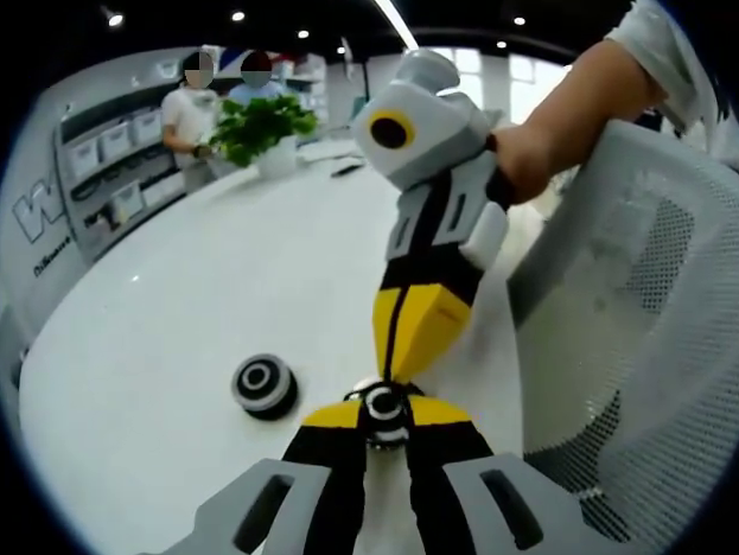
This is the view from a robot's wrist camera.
> Compute the norm of the vector from the surface at (465, 134) to the small metal wheel seen at (383, 415).
A. 0.07m
B. 0.02m
C. 0.04m
D. 0.16m
D
> Give me the range from the camera to the small metal wheel seen at (383, 415).
A. 0.23m
B. 0.12m
B
> The surface at (452, 348) is how far from the camera?
A. 0.25m
B. 0.58m
C. 0.38m
D. 0.17m
D
> Find the distance between the surface at (333, 414) and the camera.
A. 0.05m
B. 0.09m
B
> which is nearer, the surface at (465, 134) or the surface at (236, 381)
A. the surface at (465, 134)
B. the surface at (236, 381)
A
> Is the surface at (261, 204) further back in the scene than the surface at (482, 259)?
A. Yes
B. No
A
> Could you tell me how far apart the surface at (482, 259) and the surface at (333, 414) really are?
A. 0.09m
B. 0.18m
A
> Quick check: how far is the surface at (261, 204) from the surface at (452, 348)?
A. 0.13m
B. 0.25m
C. 0.50m
D. 0.06m
C
